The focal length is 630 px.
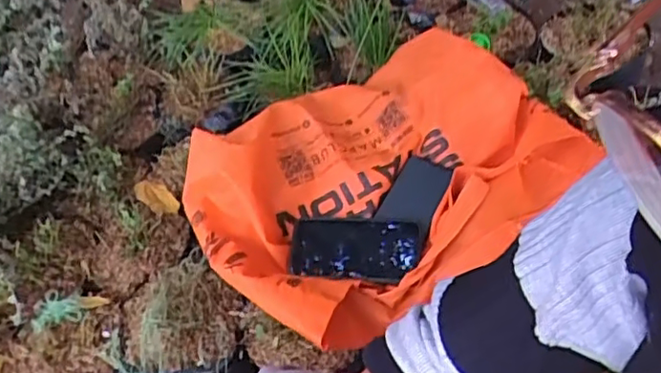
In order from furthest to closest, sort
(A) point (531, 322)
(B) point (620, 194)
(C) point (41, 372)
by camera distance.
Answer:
(C) point (41, 372) → (A) point (531, 322) → (B) point (620, 194)

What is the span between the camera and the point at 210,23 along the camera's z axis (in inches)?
39.64

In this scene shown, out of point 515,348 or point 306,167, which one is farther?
point 306,167

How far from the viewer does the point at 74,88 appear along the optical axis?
3.354 feet

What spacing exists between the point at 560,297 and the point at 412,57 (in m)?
0.529

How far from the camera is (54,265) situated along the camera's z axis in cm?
81.1

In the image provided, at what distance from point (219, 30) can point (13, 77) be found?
0.310 m

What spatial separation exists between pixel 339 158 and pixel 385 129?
0.247 ft

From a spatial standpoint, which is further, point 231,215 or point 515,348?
point 231,215

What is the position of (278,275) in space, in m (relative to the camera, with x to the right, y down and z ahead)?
(-0.054, 0.093, 0.663)

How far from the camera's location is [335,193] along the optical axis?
744 mm

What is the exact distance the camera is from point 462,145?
740 millimetres

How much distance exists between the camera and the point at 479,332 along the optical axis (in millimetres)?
329

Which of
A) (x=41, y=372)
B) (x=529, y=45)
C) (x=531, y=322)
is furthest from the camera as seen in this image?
(x=529, y=45)

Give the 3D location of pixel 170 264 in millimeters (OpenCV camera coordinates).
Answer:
(-201, 98, 798)

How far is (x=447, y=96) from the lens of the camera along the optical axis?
29.49 inches

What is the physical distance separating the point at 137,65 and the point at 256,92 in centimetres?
23.9

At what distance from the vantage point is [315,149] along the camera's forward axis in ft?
2.539

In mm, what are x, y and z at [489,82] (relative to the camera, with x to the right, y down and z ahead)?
(193, -126, 770)

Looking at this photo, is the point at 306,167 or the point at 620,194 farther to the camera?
the point at 306,167

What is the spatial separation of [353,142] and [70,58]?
529 mm

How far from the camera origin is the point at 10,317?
2.487ft

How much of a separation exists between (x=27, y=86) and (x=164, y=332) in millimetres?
483
